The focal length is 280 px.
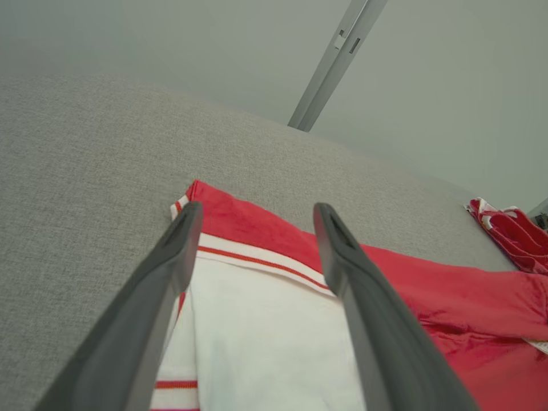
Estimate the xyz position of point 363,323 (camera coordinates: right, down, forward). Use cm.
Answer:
(2.2, 2.9, 7.0)

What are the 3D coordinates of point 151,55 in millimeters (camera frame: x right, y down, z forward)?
(-280, -347, 599)

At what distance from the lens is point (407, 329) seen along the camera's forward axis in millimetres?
67

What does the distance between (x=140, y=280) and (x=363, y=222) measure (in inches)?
11.37

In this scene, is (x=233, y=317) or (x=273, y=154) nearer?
(x=233, y=317)

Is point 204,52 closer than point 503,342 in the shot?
No

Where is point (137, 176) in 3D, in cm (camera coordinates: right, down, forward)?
(-11.5, -2.5, 22.5)

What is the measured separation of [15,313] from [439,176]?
1101mm

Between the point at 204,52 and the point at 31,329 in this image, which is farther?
the point at 204,52

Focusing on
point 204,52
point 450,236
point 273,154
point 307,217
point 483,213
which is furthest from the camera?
point 204,52

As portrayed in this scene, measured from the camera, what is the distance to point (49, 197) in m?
0.18

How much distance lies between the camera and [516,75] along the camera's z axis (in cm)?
77.0

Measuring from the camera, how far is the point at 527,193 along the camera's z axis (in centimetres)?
109.2

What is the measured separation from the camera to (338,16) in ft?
2.00

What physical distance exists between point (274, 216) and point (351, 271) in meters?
0.17

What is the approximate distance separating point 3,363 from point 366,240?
29.4cm

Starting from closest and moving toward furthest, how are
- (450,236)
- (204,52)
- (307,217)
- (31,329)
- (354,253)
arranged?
(354,253)
(31,329)
(307,217)
(450,236)
(204,52)

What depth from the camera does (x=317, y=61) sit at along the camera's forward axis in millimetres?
672

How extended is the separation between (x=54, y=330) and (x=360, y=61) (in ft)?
2.53

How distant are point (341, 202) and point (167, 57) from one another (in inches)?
21.50

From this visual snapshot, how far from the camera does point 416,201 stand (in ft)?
1.42

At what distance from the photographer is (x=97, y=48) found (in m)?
0.57

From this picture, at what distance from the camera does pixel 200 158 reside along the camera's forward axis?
10.92 inches
